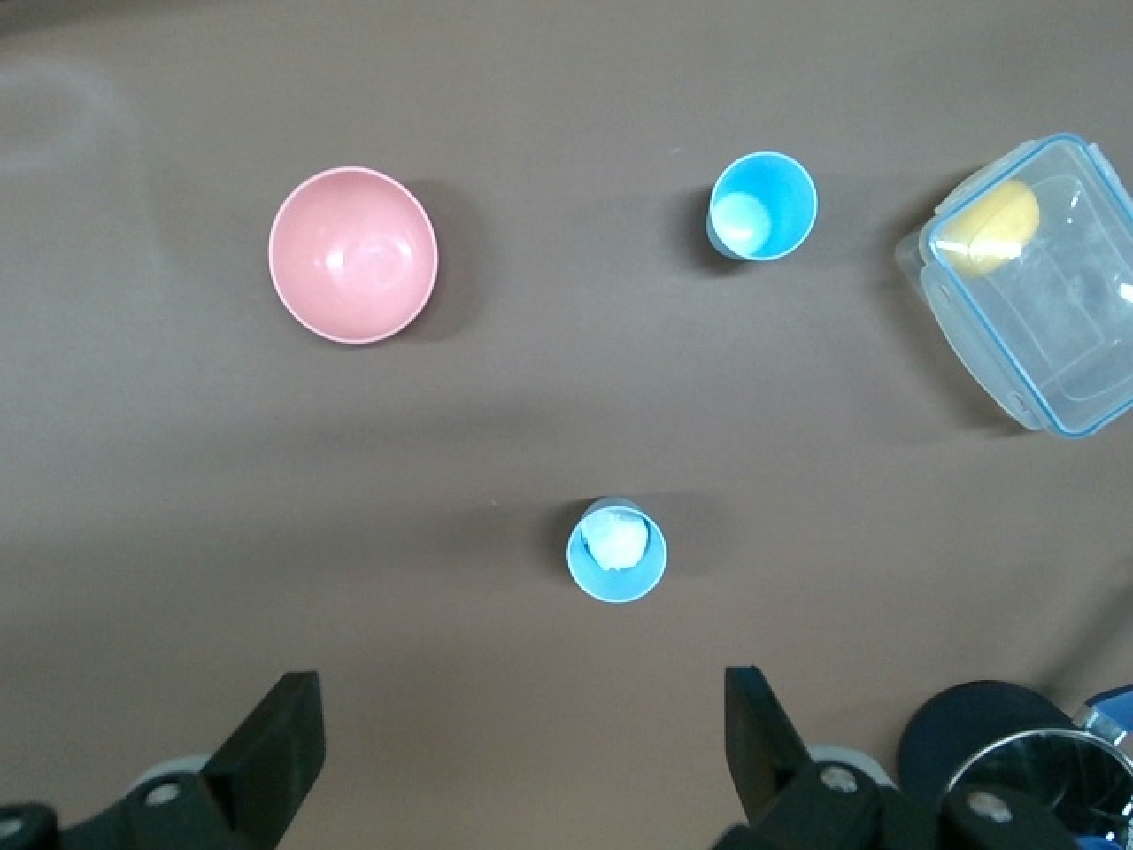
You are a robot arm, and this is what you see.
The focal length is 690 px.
[request] Before grasping, the arm should get the pink bowl at (351, 247) into the image centre. Should the camera yaw right or left?
[reply] left
[request] Suppose a camera move to centre the pink bowl at (351, 247) is too small. Which side of centre will the pink bowl at (351, 247) still be on, left or right?
[reply] left
[request] If the frame stays fixed, which way must the picture move to put the blue cup at (765, 195) in the centre, right or left?
[reply] left
[request] Placing a thin print of this photo face down on a lightbox and looking down through the paper, which side would the blue cup at (765, 195) appear on: right or left?
[reply] left
